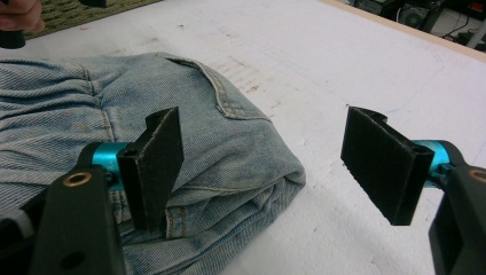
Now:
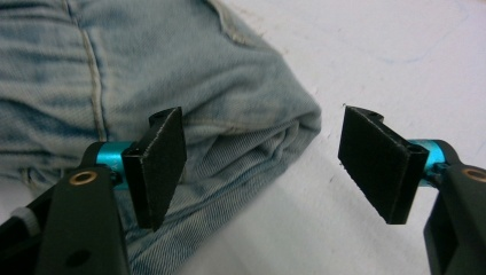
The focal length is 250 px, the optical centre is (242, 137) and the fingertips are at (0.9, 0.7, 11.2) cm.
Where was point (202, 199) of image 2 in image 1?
[199, 252]
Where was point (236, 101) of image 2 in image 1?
[228, 169]
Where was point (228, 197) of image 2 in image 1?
[222, 248]
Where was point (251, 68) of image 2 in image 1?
[241, 139]
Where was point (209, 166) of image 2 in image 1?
[206, 220]
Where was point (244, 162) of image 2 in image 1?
[237, 215]
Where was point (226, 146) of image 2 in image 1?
[221, 202]
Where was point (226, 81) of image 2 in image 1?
[220, 153]
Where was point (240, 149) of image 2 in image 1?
[233, 204]
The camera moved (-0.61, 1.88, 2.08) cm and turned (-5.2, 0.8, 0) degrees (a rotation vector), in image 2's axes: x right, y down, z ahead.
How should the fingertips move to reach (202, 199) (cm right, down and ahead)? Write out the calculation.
In image 1: (199, 252)
Lens distortion: small
Without the rotation = (199, 252) rotated by (5.2, -0.8, 0) degrees = (197, 226)
Disparity in y = 226 − 199 = 27 px
Pixels from centre = 226 − 137 = 89 px
Depth = (focal length × move down − pixels from centre × move ahead) ÷ disparity = (250 × 1.88 − 89 × 2.08) ÷ 27 = (470 − 185.12) ÷ 27 = 284.88 ÷ 27 = 10.6 cm
Right of the camera = (x − centre x) × depth ÷ focal length = (202 − 242) × 10.6 ÷ 250 = -1.7 cm
Down from the camera = (y − centre y) × depth ÷ focal length = (199 − 137) × 10.6 ÷ 250 = 2.6 cm
Offset = (right, down, depth) − fingertips = (-1.7, 2.6, 10.6) − (0.9, 0.7, 11.2) = (-2.6, 1.9, -0.6) cm
Between the fingers? maybe
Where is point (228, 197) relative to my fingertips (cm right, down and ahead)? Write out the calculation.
In image 1: (222, 248)
Lens distortion: small
Without the rotation = (222, 248) rotated by (5.2, -0.8, 0) degrees = (219, 222)
Disparity in y = 222 − 197 = 25 px
Pixels from centre = 222 − 137 = 85 px
Depth = (focal length × move down − pixels from centre × move ahead) ÷ disparity = (250 × 1.88 − 85 × 2.08) ÷ 25 = (470 − 176.8) ÷ 25 = 293.2 ÷ 25 = 11.7 cm
Right of the camera = (x − centre x) × depth ÷ focal length = (228 − 242) × 11.7 ÷ 250 = -0.7 cm
Down from the camera = (y − centre y) × depth ÷ focal length = (197 − 137) × 11.7 ÷ 250 = 2.8 cm
Offset = (right, down, depth) − fingertips = (-0.7, 2.8, 11.7) − (0.9, 0.7, 11.2) = (-1.6, 2.1, 0.5) cm
Between the fingers? no
